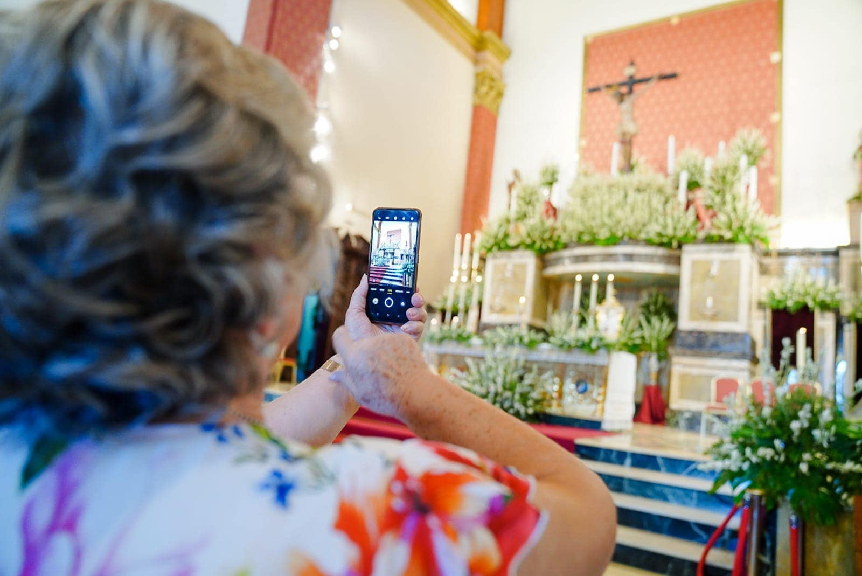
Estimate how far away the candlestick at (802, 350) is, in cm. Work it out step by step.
Opposite edges: (801, 327), (801, 372)
Real span: about 33.7 cm
Apparent span = 372 - 327 = 45 px
Focal length: about 630 px
Distance from the camera = focal length * real span / apparent span = 630 * 33.7 / 45 = 471.8 cm
